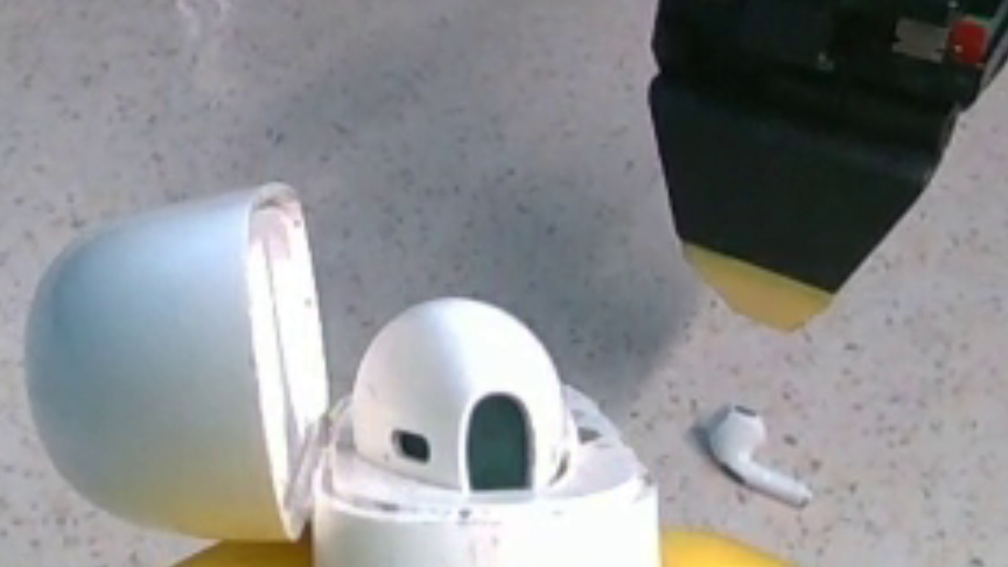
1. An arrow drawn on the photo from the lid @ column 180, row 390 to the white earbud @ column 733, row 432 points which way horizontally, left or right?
Right.
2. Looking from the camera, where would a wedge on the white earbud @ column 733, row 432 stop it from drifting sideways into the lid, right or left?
Left.
